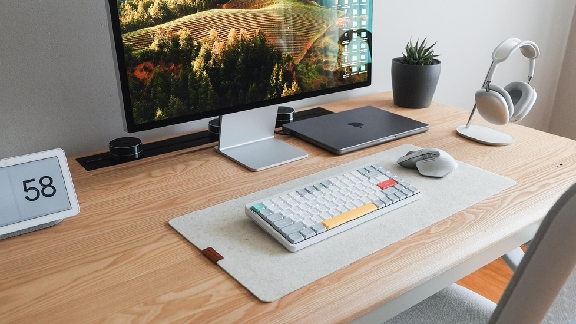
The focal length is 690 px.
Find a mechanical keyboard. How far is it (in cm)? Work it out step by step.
Location: (330, 205)
Endpoints: (258, 224), (415, 187)
Apparent size = sqrt((415 - 258)^2 + (224 - 187)^2) = 161 px
Actual size ≈ 27.9 cm
Distance from the camera = focal length * actual size / apparent size = 690 * 27.9 / 161 = 119.6 cm
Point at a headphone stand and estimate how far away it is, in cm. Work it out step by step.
Location: (484, 134)
Endpoints: (459, 126), (513, 141)
Apparent size = sqrt((513 - 459)^2 + (141 - 126)^2) = 56 px
Actual size ≈ 12.5 cm
Distance from the camera = focal length * actual size / apparent size = 690 * 12.5 / 56 = 154.0 cm
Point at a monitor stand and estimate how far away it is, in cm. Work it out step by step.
Location: (254, 140)
Endpoints: (220, 125), (307, 156)
Apparent size = sqrt((307 - 220)^2 + (156 - 125)^2) = 92 px
Actual size ≈ 19.3 cm
Distance from the camera = focal length * actual size / apparent size = 690 * 19.3 / 92 = 144.8 cm
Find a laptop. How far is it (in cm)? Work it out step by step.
Location: (354, 129)
Endpoints: (284, 131), (429, 126)
Apparent size = sqrt((429 - 284)^2 + (131 - 126)^2) = 145 px
Actual size ≈ 32.5 cm
Distance from the camera = focal length * actual size / apparent size = 690 * 32.5 / 145 = 154.7 cm
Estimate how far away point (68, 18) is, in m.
1.369
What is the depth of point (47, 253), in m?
1.112
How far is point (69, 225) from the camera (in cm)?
118.0
